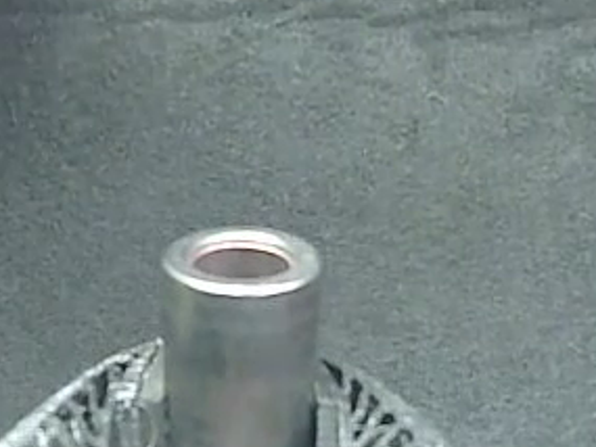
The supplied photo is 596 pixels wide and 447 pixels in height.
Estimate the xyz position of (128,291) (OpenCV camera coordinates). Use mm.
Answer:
(-47, 19, 260)

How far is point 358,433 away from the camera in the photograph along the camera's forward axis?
0.367ft

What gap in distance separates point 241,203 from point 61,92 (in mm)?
60

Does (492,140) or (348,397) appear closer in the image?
(348,397)

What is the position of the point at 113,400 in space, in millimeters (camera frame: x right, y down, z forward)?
(-22, 21, 113)

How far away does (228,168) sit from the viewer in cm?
26.3

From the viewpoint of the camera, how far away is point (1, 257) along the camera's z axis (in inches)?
10.25

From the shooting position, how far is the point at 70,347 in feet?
0.846

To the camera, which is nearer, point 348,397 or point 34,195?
point 348,397

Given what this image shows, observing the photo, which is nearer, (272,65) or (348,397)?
(348,397)

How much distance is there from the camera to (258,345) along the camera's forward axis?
0.352ft

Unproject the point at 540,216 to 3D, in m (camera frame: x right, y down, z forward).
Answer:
(0.066, -0.002, 0.261)

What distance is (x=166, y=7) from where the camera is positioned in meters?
0.267

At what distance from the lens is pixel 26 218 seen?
0.858 feet

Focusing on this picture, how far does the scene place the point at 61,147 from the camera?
10.37 inches

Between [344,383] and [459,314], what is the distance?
5.59 inches

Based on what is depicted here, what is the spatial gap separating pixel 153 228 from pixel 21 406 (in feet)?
0.198

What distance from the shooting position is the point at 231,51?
26.6cm

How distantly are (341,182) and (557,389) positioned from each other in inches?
3.14

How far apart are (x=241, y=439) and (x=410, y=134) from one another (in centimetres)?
16.4

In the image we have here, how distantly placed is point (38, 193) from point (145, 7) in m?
0.060
